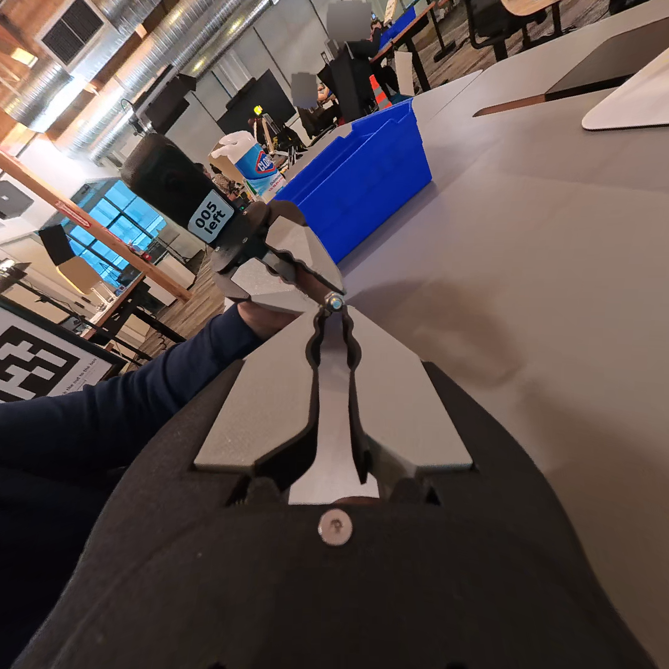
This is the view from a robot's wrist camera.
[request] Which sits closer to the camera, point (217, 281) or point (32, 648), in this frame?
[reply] Point (32, 648).
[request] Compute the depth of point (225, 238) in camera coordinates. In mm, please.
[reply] Roughly 256 mm.
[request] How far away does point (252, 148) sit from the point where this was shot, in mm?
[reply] Roughly 703 mm.
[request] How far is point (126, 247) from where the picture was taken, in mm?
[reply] Roughly 4350 mm.
